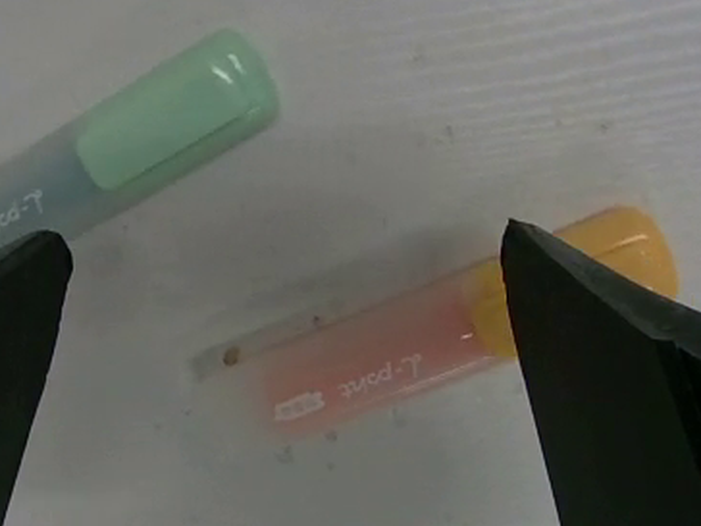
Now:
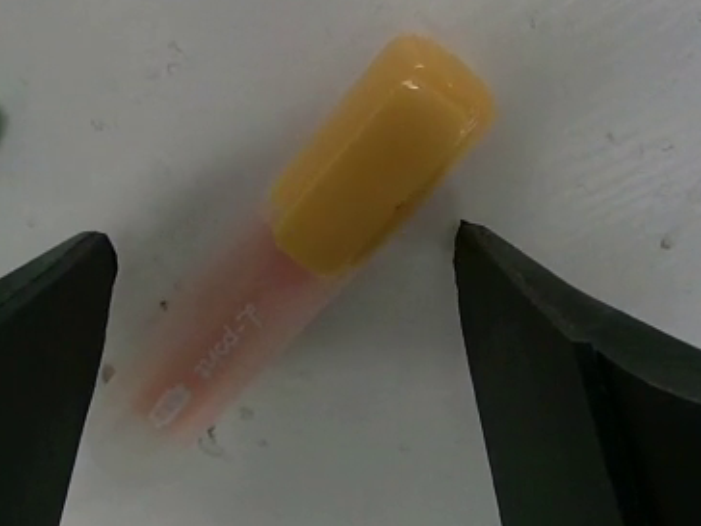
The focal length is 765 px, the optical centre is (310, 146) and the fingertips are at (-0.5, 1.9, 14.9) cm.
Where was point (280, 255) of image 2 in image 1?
[463, 325]
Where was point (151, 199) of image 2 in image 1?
[355, 235]
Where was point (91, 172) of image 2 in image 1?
[320, 192]
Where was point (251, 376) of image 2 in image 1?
[367, 409]
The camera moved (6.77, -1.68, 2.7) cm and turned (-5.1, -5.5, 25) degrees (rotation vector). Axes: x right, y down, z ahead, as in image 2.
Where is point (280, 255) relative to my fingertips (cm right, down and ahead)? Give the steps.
Same point in image 1: (463, 325)
Lens distortion: small
Corrected for the turn = (463, 325) rotated by (5.1, 5.5, -25) degrees = (585, 162)
Shift in x = 585 - 280 = 305 px
Pixels from centre = 585 - 310 = 275 px
Depth = (focal length * move right - pixels from centre * move ahead) / shift = (765 * 6.77 - 275 * 2.7) / 305 = (5179.05 - 742.5) / 305 = 4436.55 / 305 = 14.5 cm
Right of the camera = (x - centre x) * depth / focal length = (280 - 310) * 14.5 / 765 = -0.6 cm
Down from the camera = (y - centre y) * depth / focal length = (255 - 146) * 14.5 / 765 = 2.1 cm
Offset = (right, down, depth) - fingertips = (-0.6, 2.1, 14.5) - (-0.5, 1.9, 14.9) = (-0.1, 0.2, -0.4) cm
Between the fingers? yes
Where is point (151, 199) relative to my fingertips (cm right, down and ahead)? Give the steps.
Same point in image 1: (355, 235)
Lens distortion: small
Corrected for the turn = (355, 235) rotated by (5.1, 5.5, -25) degrees = (446, 126)
Shift in x = 446 - 151 = 295 px
Pixels from centre = 446 - 310 = 136 px
Depth = (focal length * move right - pixels from centre * move ahead) / shift = (765 * 6.77 - 136 * 2.7) / 295 = (5179.05 - 367.2) / 295 = 4811.85 / 295 = 16.3 cm
Right of the camera = (x - centre x) * depth / focal length = (151 - 310) * 16.3 / 765 = -3.4 cm
Down from the camera = (y - centre y) * depth / focal length = (199 - 146) * 16.3 / 765 = 1.1 cm
Offset = (right, down, depth) - fingertips = (-3.4, 1.1, 16.3) - (-0.5, 1.9, 14.9) = (-2.9, -0.8, 1.4) cm
Between the fingers? no
